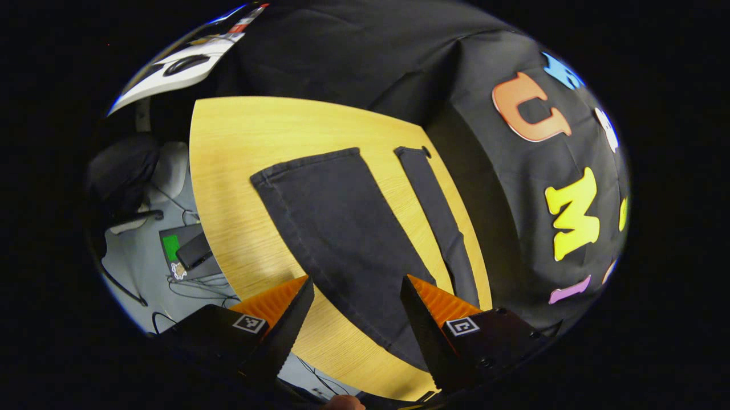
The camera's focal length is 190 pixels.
Camera-to-wooden table located at (240, 147) range?
7.0 in
Which has more distance from the camera: the wide cuff located at (302, 165) or the spot at pixel (498, 146)?
the spot at pixel (498, 146)
What is the depth value of the spot at pixel (224, 201)?
6.0 in
Could you estimate how far the spot at pixel (421, 285) is from the camera?
4.9 in
Is the spot at pixel (353, 274) at less than 17 in from the camera?
yes
I'd like to know which is nearer the camera: the spot at pixel (466, 233) or the spot at pixel (326, 156).
the spot at pixel (326, 156)
Give the depth of the spot at pixel (248, 170) relative to the camera.
7.1 in
